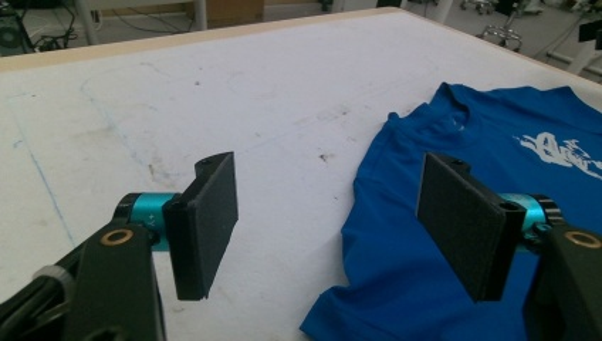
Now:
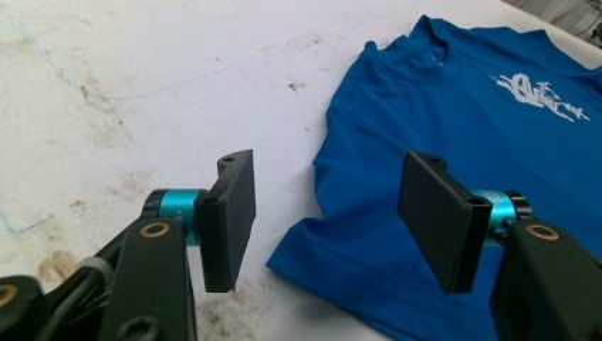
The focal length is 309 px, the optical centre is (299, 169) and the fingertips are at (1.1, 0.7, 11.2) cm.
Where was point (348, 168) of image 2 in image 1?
[374, 236]
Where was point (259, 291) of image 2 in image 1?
out of view
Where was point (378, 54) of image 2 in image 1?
[400, 123]
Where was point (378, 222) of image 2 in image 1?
[404, 289]
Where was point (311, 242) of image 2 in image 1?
[339, 309]
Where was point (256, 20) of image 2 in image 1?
[290, 96]
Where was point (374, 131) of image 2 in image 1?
[397, 199]
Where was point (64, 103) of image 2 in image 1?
[136, 179]
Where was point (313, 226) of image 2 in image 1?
[341, 294]
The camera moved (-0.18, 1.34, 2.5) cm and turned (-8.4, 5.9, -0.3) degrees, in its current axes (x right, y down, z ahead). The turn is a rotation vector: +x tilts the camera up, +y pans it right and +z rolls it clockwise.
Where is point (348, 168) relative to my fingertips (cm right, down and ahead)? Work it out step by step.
In image 1: (374, 236)
Lens distortion: small
With the camera's turn undone = (374, 236) rotated by (8.4, -5.9, 0.3) degrees = (340, 189)
Disparity in y = 189 - 168 = 21 px
Pixels from centre = 189 - 169 = 20 px
Depth = (focal length * move down - pixels from centre * move ahead) / disparity = (309 * 1.34 - 20 * 2.5) / 21 = (414.06 - 50) / 21 = 364.06 / 21 = 17.3 cm
Right of the camera = (x - centre x) * depth / focal length = (348 - 299) * 17.3 / 309 = 2.7 cm
Down from the camera = (y - centre y) * depth / focal length = (168 - 169) * 17.3 / 309 = -0.1 cm
From the fingertips = (right, down, depth) - fingertips = (2.7, -0.1, 17.3) - (1.1, 0.7, 11.2) = (1.6, -0.8, 6.1) cm
Between the fingers? no
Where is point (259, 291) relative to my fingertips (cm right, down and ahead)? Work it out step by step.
In image 1: out of view, so can't triangulate
Depth by eye ~ 12.4 cm
Right of the camera = (x - centre x) * depth / focal length = (259 - 299) * 12.4 / 309 = -1.6 cm
Down from the camera = (y - centre y) * depth / focal length = (291 - 169) * 12.4 / 309 = 4.9 cm
From the fingertips = (right, down, depth) - fingertips = (-1.6, 4.9, 12.4) - (1.1, 0.7, 11.2) = (-2.7, 4.2, 1.2) cm
Between the fingers? no
